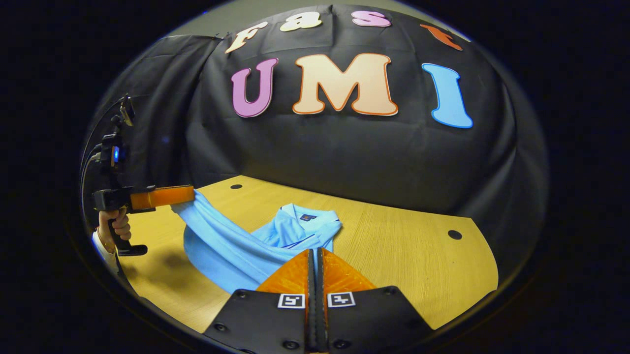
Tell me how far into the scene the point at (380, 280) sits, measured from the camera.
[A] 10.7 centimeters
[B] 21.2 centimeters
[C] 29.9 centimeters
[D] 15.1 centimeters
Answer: [B] 21.2 centimeters
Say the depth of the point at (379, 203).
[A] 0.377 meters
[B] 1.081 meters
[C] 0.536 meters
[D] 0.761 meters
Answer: [C] 0.536 meters
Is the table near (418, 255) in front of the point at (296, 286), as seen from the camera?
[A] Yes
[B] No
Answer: [B] No
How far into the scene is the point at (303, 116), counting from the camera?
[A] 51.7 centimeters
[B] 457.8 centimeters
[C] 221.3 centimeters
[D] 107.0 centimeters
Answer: [A] 51.7 centimeters
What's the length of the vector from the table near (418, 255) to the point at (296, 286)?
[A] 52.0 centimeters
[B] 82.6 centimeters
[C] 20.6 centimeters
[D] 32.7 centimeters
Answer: [D] 32.7 centimeters
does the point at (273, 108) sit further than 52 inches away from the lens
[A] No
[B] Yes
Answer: [A] No
